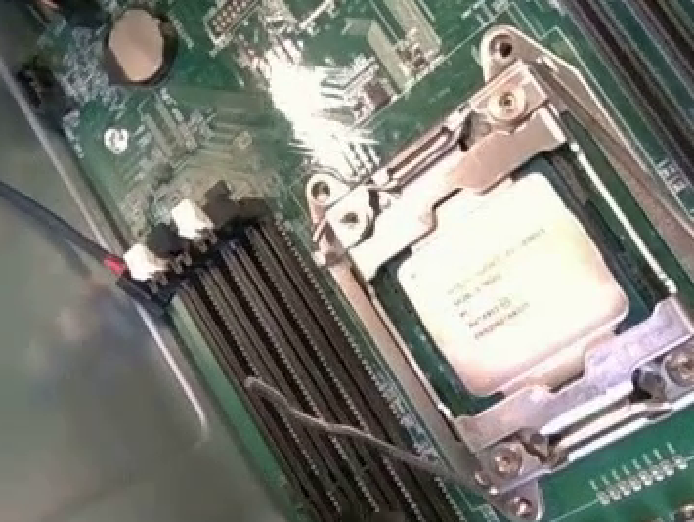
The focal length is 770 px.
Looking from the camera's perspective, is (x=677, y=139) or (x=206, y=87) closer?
(x=677, y=139)

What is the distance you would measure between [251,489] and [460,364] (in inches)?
2.95

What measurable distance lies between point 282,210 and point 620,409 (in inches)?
3.89

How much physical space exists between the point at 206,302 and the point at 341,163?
0.184 ft

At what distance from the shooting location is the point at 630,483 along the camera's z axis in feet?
0.581

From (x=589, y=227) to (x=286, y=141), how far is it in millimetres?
81

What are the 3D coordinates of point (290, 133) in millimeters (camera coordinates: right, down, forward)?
(-15, -33, 207)

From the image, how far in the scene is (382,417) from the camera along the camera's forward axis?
7.78 inches

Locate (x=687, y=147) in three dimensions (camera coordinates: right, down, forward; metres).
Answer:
(0.071, -0.023, 0.166)

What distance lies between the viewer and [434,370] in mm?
192

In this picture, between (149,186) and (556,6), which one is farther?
(149,186)

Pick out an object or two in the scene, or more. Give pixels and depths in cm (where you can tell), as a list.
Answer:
- green motherboard (272,26): 20.7 cm
- thin wire lever (329,429)
- metal-framed socket (685,372): 16.6 cm
- cpu (513,284): 17.8 cm

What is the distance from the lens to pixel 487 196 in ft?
0.591

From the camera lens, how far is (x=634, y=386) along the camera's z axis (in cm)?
17.1

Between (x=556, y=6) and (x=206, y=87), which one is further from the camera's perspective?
(x=206, y=87)

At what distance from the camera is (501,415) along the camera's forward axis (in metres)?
0.181

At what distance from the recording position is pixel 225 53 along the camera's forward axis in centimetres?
21.3

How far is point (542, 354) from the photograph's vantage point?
17.6 centimetres
